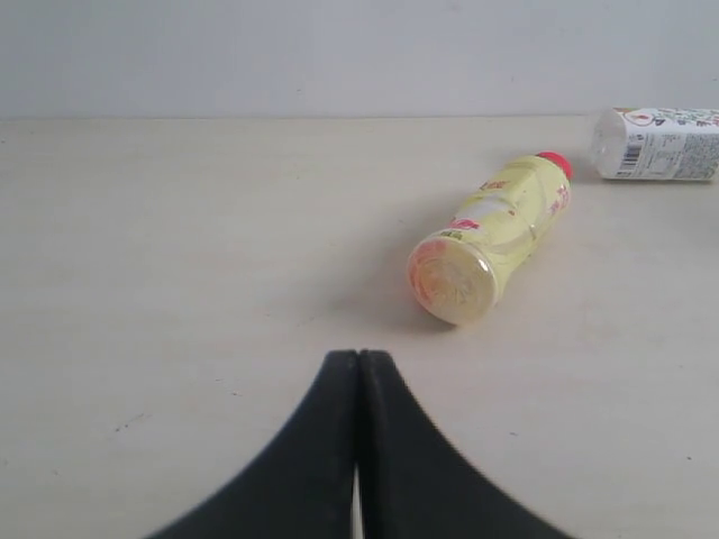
* **d(the yellow bottle at (490, 237), the spot at pixel (471, 34)):** 36.6 cm.
* **depth of the yellow bottle at (490, 237):** 33.9 cm.
* **depth of the spot at pixel (279, 249):** 44.1 cm.
* **viewer distance to the spot at pixel (491, 399):** 32.4 cm.
